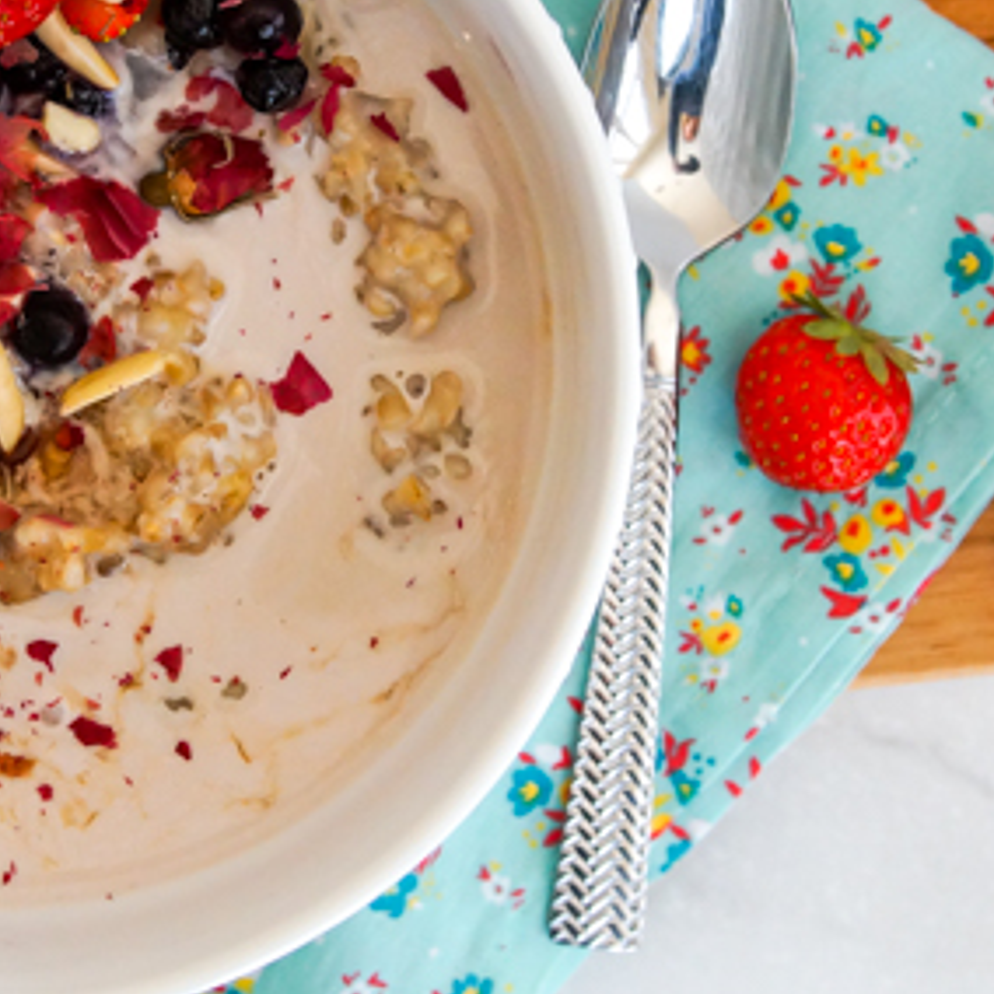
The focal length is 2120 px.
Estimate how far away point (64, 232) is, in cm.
29.6
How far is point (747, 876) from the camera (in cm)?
35.6
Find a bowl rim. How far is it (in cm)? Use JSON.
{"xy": [537, 96], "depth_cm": 27.4}
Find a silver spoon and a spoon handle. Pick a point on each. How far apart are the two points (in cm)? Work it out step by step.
Silver spoon: at (680, 208), depth: about 32.0 cm
Spoon handle: at (624, 705), depth: about 31.3 cm
Offset across the image: about 7.4 cm
Depth offset = 32.0 - 31.3 = 0.7 cm
Total distance = sqrt(offset across the image^2 + depth offset^2) = sqrt(7.4^2 + 0.7^2) = 7.4 cm
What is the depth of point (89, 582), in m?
0.302
